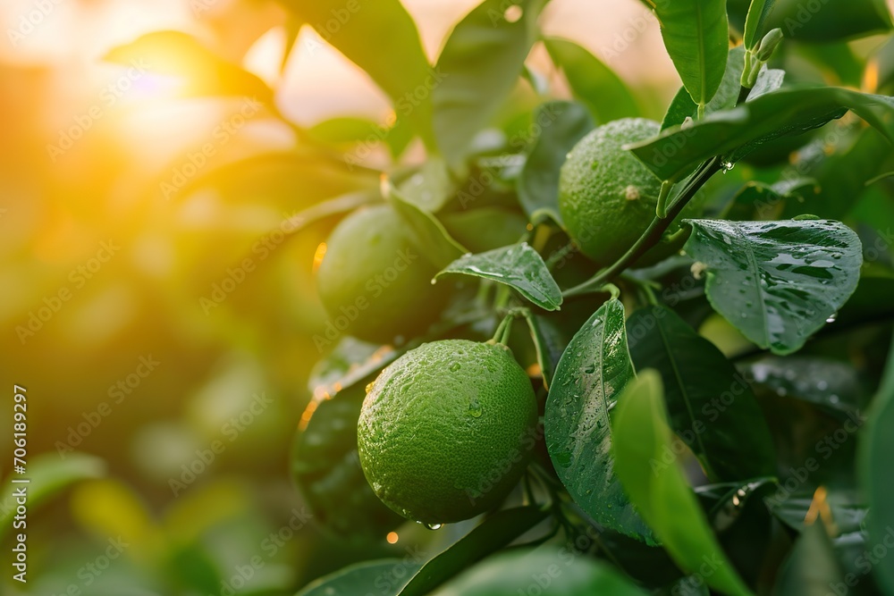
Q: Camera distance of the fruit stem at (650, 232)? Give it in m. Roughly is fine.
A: 0.28
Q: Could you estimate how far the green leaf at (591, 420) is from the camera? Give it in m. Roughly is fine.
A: 0.27
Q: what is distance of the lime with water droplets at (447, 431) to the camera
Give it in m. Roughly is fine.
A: 0.27
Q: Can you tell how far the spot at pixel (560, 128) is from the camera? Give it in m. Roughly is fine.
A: 0.38
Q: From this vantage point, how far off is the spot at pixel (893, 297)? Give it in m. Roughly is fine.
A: 0.35
